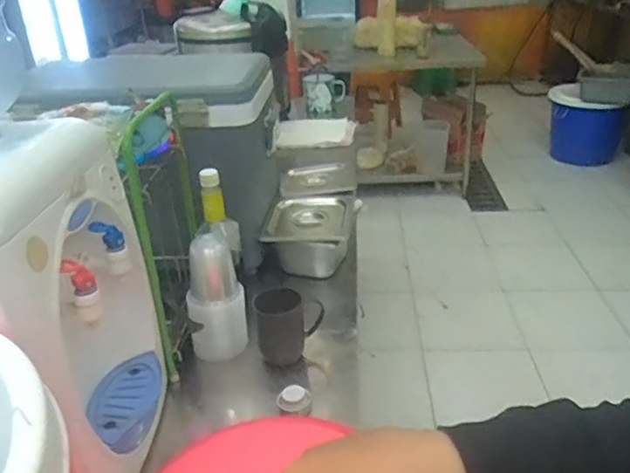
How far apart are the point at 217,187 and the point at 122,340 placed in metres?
0.307

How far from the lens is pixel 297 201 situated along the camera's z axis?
1.175m

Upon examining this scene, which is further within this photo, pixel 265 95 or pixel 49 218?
pixel 265 95

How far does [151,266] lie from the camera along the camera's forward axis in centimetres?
79.7

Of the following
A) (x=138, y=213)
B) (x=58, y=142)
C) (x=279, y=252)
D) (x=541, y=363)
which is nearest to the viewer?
(x=58, y=142)

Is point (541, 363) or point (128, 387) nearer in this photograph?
point (128, 387)

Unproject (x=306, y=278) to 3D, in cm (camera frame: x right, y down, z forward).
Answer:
(-1.6, 8.2, 113.2)

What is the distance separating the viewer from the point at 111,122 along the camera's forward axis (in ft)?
2.629

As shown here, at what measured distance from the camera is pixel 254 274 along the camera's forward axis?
1.163 metres

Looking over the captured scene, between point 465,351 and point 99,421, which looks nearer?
point 99,421

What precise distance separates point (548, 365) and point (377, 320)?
616 mm

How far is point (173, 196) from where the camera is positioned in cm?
89.8

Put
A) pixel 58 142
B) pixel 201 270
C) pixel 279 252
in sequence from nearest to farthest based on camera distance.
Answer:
pixel 58 142 → pixel 201 270 → pixel 279 252

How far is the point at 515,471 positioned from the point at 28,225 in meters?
0.447

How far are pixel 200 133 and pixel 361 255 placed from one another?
1785 mm

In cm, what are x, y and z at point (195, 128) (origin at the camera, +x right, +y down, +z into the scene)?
(-20.3, -18.3, 99.2)

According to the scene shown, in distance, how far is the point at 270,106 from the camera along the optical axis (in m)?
1.106

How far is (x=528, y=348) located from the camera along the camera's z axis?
2.023 m

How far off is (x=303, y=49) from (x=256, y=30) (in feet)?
3.642

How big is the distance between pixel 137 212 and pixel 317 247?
0.391 meters

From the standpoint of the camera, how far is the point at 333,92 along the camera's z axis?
209.2 cm

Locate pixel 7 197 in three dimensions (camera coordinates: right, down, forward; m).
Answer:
(-0.266, -0.034, 0.506)

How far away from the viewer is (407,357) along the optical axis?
2.005 metres
